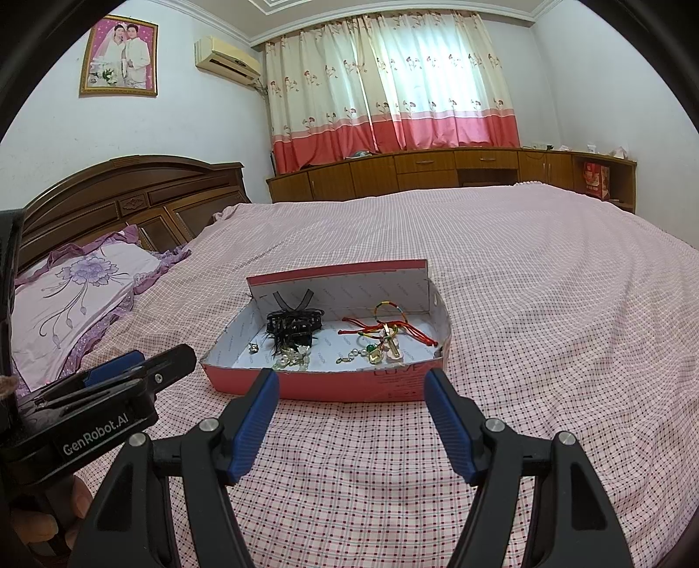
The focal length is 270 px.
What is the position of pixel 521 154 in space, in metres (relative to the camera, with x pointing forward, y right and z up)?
(1.634, 1.389, 1.230)

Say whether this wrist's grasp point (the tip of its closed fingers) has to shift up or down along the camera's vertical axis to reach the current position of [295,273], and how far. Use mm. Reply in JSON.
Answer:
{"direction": "up", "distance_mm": 80}

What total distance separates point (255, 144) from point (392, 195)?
1.629 m

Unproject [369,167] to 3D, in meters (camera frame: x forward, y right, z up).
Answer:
(2.011, 0.142, 1.123)

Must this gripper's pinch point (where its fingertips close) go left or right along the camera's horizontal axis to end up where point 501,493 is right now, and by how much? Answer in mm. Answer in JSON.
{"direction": "right", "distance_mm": 35}

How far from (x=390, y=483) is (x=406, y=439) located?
43mm

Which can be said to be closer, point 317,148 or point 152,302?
point 152,302

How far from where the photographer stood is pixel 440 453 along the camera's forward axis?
0.177m

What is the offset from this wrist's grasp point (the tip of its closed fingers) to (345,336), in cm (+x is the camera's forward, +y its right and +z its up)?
(21.9, -1.0, -0.5)

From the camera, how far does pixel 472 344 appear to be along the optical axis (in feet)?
0.905

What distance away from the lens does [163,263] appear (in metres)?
0.713

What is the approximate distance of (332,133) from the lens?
2.094m

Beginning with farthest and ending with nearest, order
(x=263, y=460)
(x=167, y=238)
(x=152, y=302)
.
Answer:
(x=167, y=238) → (x=152, y=302) → (x=263, y=460)

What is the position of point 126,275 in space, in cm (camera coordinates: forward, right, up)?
(58.8, -67.1, 8.6)

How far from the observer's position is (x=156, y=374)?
0.103 metres

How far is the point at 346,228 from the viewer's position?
807 mm

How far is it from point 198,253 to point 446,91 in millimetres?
2449

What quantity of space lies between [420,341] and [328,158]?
7.706 ft

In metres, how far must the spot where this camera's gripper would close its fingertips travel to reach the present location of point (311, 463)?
0.112

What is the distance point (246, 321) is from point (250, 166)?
207.5cm

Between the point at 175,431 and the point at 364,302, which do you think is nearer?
the point at 175,431

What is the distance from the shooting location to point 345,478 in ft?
0.564

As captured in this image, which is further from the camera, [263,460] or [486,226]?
[486,226]

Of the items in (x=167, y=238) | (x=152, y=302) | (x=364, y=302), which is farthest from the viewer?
(x=167, y=238)

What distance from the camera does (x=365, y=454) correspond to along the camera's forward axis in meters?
0.191

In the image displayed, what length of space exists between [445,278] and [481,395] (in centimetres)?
23.8

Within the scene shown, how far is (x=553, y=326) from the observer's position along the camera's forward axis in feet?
0.837
